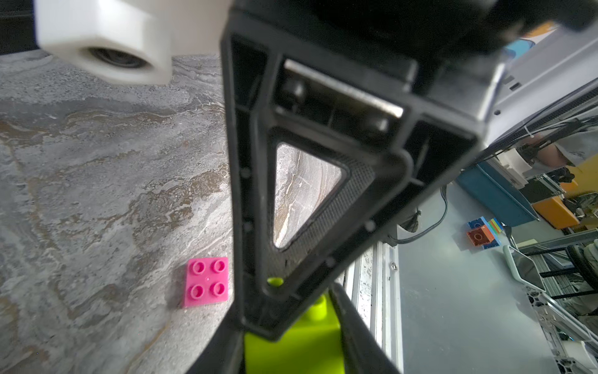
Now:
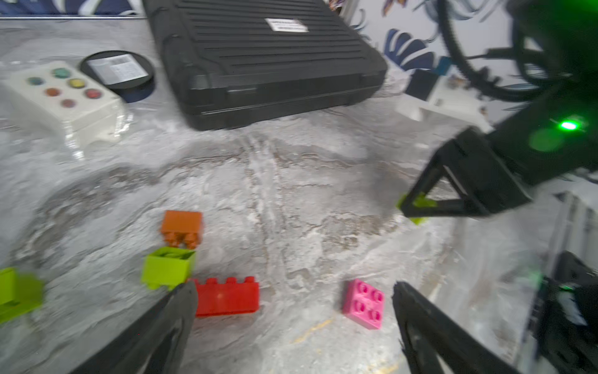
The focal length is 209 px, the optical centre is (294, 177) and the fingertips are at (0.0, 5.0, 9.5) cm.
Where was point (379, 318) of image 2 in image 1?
[224, 288]
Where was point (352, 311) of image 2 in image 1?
[187, 301]
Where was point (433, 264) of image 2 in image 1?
[281, 198]
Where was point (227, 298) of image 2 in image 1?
out of view
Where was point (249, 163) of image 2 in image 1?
out of view
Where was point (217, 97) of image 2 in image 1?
out of view
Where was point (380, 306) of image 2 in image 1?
[223, 275]
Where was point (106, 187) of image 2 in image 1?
out of view
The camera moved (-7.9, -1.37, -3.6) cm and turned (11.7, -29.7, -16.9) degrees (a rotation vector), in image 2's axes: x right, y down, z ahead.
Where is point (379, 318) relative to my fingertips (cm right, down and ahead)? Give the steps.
In image 1: (224, 288)
Lens distortion: small
Corrected for the turn = (224, 288) rotated by (-11.7, 29.7, 16.9) degrees = (295, 327)
Disparity in x = 295 - 379 = -84 px
Pixels from centre = 295 - 294 = 1 px
Depth = (focal length * move right - pixels from centre * move ahead) / disparity = (209 * (-7.9) - 1 * (-3.6)) / (-84) = (-1651.1 - (-3.6)) / (-84) = -1647.5 / (-84) = 19.6 cm
Right of the camera ~ 8.0 cm
Down from the camera ~ 12.4 cm
From the fingertips = (right, down, depth) - fingertips = (8.0, 12.4, 19.6) - (0.0, 5.0, 9.5) = (8.0, 7.4, 10.1) cm
Would the fingertips close on that exact spot? no
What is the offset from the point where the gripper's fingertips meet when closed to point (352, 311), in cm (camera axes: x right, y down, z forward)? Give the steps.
In image 1: (187, 301)
Lens distortion: small
Corrected for the turn = (187, 301) rotated by (-11.7, 29.7, 16.9) degrees = (261, 318)
Disparity in x = 261 - 352 = -91 px
Pixels from centre = 261 - 294 = -33 px
Depth = (focal length * move right - pixels from centre * move ahead) / disparity = (209 * (-7.9) - (-33) * (-3.6)) / (-91) = (-1651.1 - 118.8) / (-91) = -1769.9 / (-91) = 19.4 cm
Right of the camera ~ 5.4 cm
Down from the camera ~ 11.6 cm
From the fingertips = (right, down, depth) - fingertips = (5.4, 11.6, 19.4) - (0.0, 5.0, 9.5) = (5.4, 6.6, 9.9) cm
Would the fingertips close on that exact spot? no
